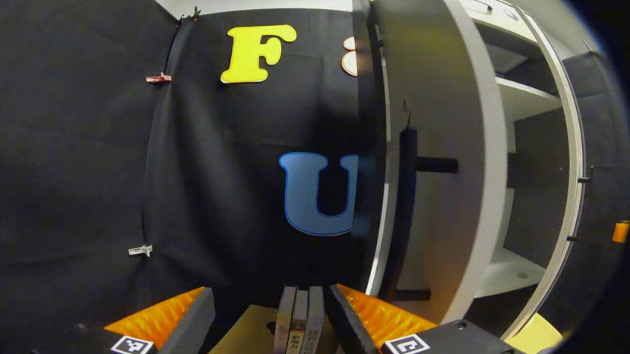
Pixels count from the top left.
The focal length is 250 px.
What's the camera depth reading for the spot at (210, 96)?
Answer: 32.7 in.
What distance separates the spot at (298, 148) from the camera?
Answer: 34.2 in.
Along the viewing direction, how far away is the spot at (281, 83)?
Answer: 33.7 in.
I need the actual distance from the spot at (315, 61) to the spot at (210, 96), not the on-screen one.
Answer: 17.4 in.
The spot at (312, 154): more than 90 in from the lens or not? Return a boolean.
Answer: False
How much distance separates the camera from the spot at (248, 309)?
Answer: 31.1 in.
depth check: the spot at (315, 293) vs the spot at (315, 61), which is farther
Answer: The spot at (315, 61).
